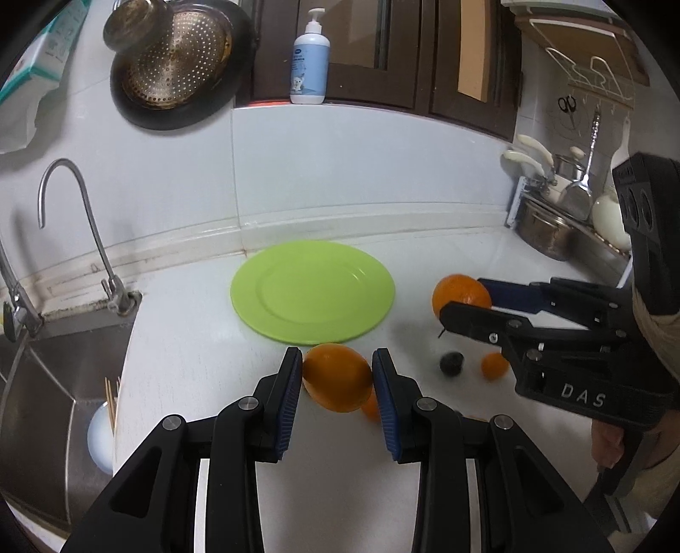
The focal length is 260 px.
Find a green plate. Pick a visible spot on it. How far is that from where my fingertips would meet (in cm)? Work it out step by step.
Where the fingertips would meet: at (336, 357), depth ≈ 13.1 cm
Green plate: at (310, 292), depth ≈ 35.1 cm
Ahead = object depth - fingertip depth = 35.1 - 13.1 = 22.0 cm
Right of the fingertips ≈ -3.6 cm
Down from the fingertips ≈ -3.0 cm
Distance = sqrt(ahead^2 + right^2 + down^2) = sqrt(22.0^2 + (-3.6)^2 + (-3.0)^2) = 22.5 cm
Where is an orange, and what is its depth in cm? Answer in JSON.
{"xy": [336, 375], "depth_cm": 11.0}
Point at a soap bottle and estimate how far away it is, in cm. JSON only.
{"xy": [305, 85], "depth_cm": 31.9}
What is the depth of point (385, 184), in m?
0.47
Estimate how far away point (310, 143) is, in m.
0.38
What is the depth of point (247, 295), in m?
0.32
